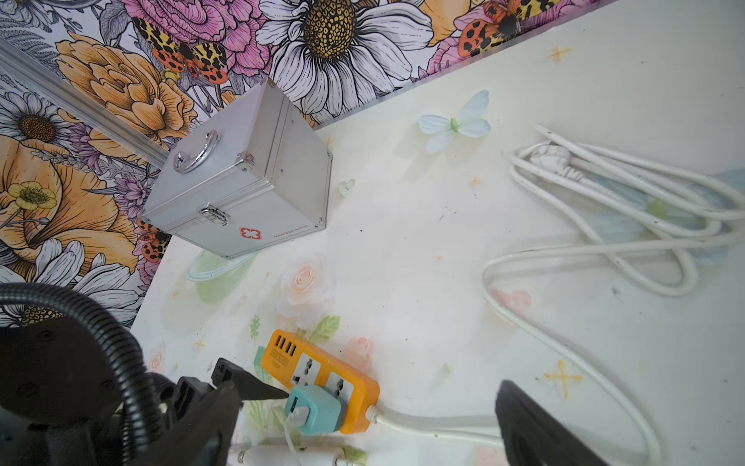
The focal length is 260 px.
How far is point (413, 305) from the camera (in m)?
0.308
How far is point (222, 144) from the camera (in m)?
0.372
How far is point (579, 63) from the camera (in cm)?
33.0
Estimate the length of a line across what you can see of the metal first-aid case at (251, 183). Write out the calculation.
Real size ≈ 28.8 cm
Opposite edges: (179, 237), (317, 136)
Apparent size = √((317 − 179)² + (237 − 136)²) = 171 px
